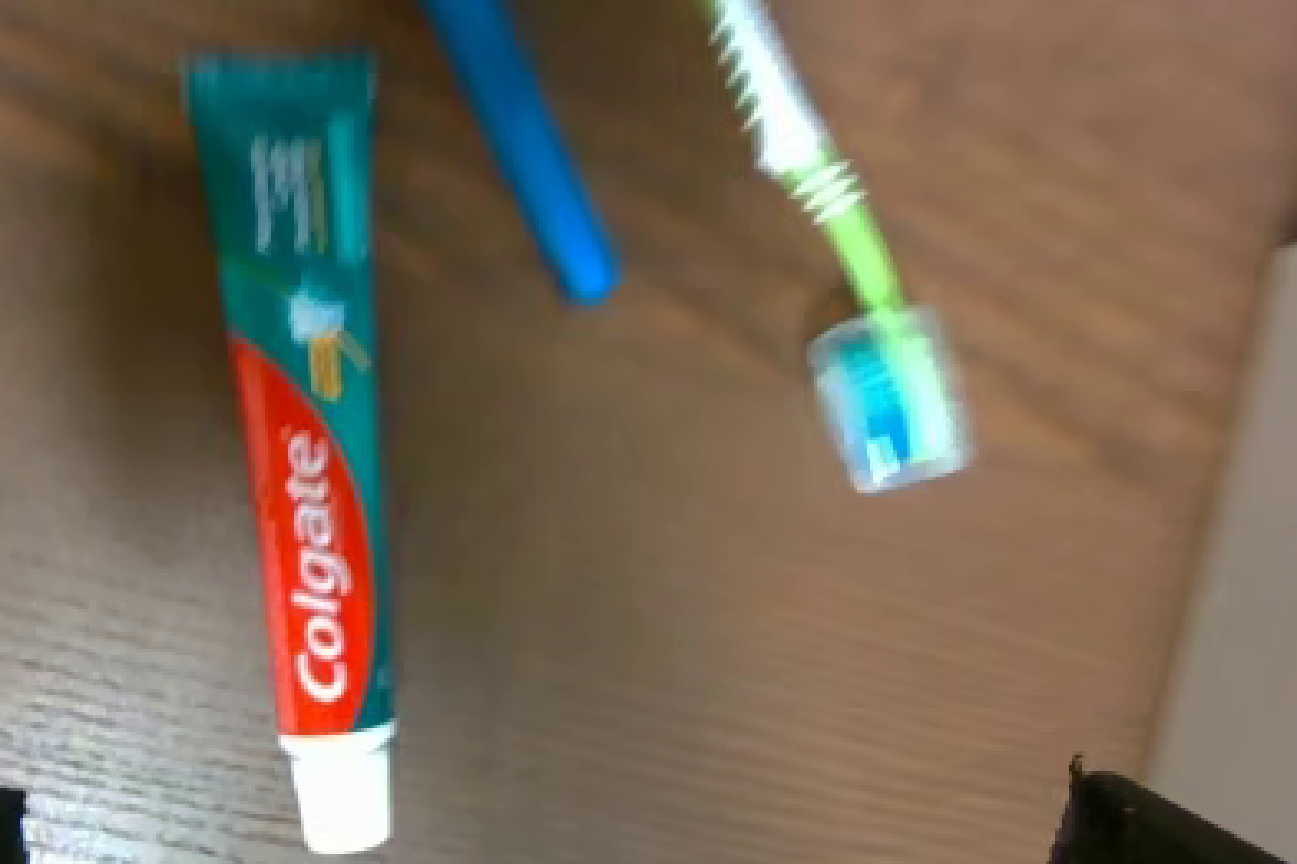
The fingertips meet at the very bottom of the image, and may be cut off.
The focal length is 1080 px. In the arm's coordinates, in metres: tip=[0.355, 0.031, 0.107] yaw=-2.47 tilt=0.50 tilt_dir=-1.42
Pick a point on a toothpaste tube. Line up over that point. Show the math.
Toothpaste tube: pixel (282, 110)
Going straight down, the gripper lands at: (371, 631)
Error right in the picture: about -0.016 m
Error up in the picture: about 0.094 m
Picture right, in the arm's axes = (cos(yaw), sin(yaw)) = (cos(-2.47), sin(-2.47)) = (-0.783, -0.622)
Picture up, in the arm's axes = (-sin(yaw), cos(yaw)) = (0.622, -0.783)
Move = error right * picture right + error up * picture up = -0.016 * (-0.783, -0.622) + 0.094 * (0.622, -0.783) = (0.071, -0.064) m
Target = tip + move = (0.355, 0.031) + (0.071, -0.064) = (0.426, -0.033) m
Distance to move = sqrt(0.071^2 + (-0.064)^2) = 0.096 m
Already lined up (within 0.02 m)? 0.096 >= 0.02, so no
